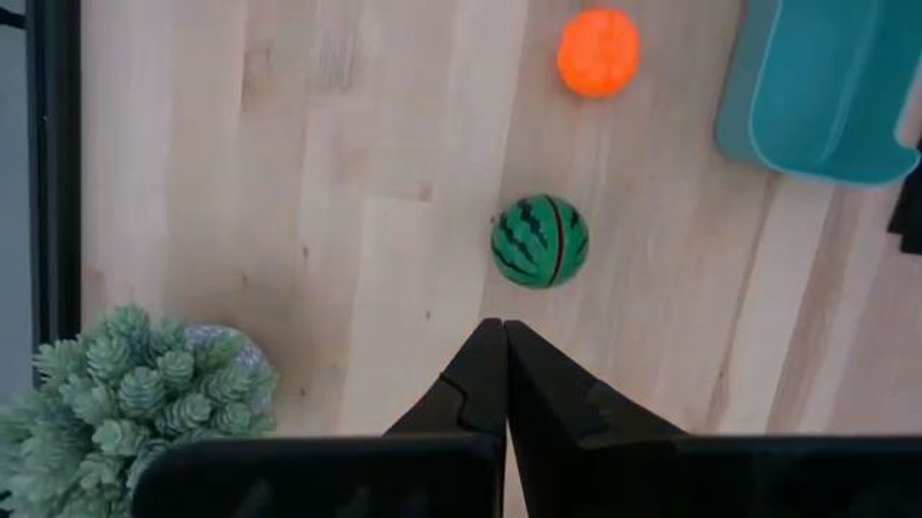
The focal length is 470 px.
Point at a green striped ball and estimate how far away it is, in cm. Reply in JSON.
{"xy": [539, 239], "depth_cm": 27.9}
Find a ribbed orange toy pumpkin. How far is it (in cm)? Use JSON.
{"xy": [600, 48], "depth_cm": 27.9}
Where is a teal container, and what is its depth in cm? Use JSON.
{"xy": [824, 65], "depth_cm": 31.3}
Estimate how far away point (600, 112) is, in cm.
32.4
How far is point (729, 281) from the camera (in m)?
0.343
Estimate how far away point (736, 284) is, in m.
0.343
